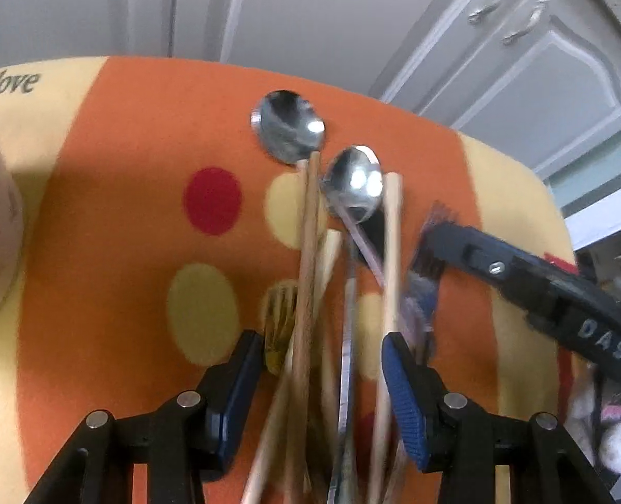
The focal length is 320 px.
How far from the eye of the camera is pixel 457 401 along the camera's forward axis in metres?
0.07

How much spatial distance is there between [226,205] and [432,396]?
11.7cm

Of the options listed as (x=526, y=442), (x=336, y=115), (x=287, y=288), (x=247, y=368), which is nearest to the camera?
(x=526, y=442)

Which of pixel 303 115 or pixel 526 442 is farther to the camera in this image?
pixel 303 115

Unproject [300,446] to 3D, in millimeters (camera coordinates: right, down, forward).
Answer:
(-5, 79, 113)

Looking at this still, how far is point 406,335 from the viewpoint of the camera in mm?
148

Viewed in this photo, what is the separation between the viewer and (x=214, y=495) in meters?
0.10

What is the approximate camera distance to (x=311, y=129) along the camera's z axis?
0.16 metres

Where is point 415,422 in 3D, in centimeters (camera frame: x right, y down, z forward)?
(2.7, 4.4, 7.2)

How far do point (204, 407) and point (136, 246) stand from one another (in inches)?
3.25

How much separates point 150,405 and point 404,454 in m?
0.12

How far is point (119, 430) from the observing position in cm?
6.6

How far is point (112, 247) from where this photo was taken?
0.398 ft

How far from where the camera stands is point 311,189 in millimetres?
159

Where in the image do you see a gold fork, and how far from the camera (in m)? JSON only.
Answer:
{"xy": [281, 312], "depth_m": 0.136}

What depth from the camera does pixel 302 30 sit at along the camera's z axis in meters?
0.39

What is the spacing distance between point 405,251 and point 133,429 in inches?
5.88

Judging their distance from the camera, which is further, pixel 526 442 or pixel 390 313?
pixel 390 313
